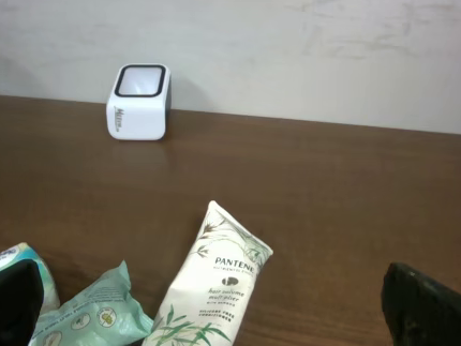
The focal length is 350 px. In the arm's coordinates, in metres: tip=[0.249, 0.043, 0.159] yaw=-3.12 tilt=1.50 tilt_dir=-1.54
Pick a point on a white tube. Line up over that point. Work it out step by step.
White tube: at (203, 309)
Spot straight below the gripper: below the image
Offset right in the image ≈ -0.007 m
Offset up in the image ≈ 0.093 m
Image right, in the arm's axes = (cos(yaw), sin(yaw)) = (cos(-3.12), sin(-3.12)) = (-1.000, -0.022)
Image up, in the arm's axes = (-sin(yaw), cos(yaw)) = (0.022, -1.000)
Move = offset right × image right + offset up × image up = -0.007 × (-1.000, -0.022) + 0.093 × (0.022, -1.000) = (0.009, -0.093) m
Goal = tip + move = (0.249, 0.043) + (0.009, -0.093) = (0.258, -0.050) m
Length of the move = √(0.009² + (-0.093)²) = 0.093 m
Already lined up (within 0.02 m)? 0.093 ≥ 0.02, so no
